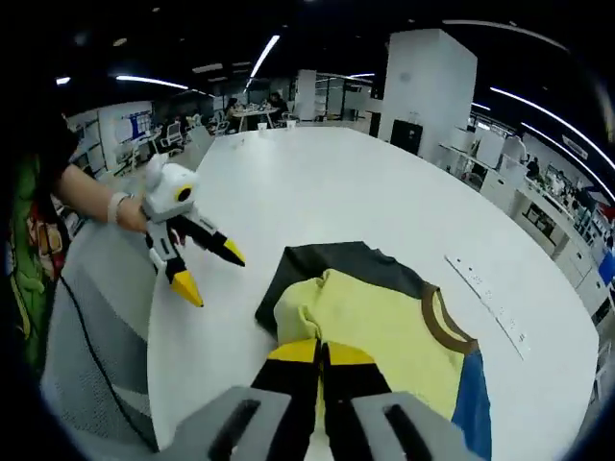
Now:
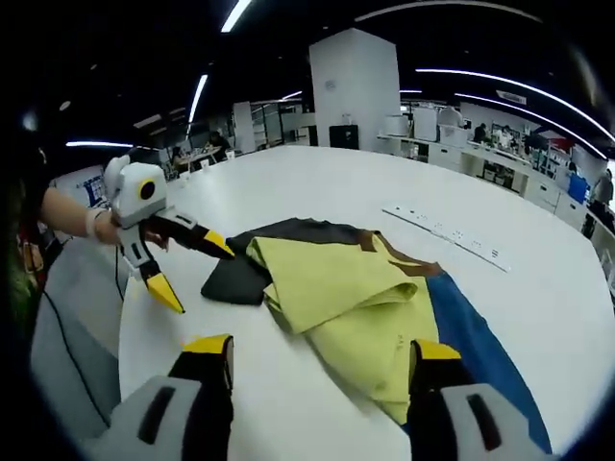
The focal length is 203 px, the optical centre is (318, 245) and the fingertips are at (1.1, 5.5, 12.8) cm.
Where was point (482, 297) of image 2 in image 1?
[496, 382]
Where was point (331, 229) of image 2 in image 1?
[398, 272]
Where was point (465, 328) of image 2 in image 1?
[474, 412]
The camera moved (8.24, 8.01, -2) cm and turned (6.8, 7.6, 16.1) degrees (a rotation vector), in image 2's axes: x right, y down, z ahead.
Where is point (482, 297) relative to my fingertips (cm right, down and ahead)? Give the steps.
Match in image 1: (496, 382)
Lens distortion: too large to triangulate
Depth ≈ 20.1 cm
Right of the camera ≈ 22.2 cm
Down from the camera ≈ 6.9 cm
From the fingertips = (right, down, depth) - fingertips = (22.2, 6.9, 20.1) - (1.1, 5.5, 12.8) = (21.1, 1.4, 7.3) cm
Between the fingers? no
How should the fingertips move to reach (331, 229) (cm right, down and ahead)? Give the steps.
Match in image 1: (398, 272)
Lens distortion: too large to triangulate
Depth ≈ 36.6 cm
Right of the camera = (x - centre x) × depth / focal length = (331 - 318) × 36.6 / 203 = 2.3 cm
Down from the camera = (y - centre y) × depth / focal length = (229 - 245) × 36.6 / 203 = -2.9 cm
From the fingertips = (right, down, depth) - fingertips = (2.3, -2.9, 36.6) - (1.1, 5.5, 12.8) = (1.2, -8.4, 23.8) cm
Between the fingers? no
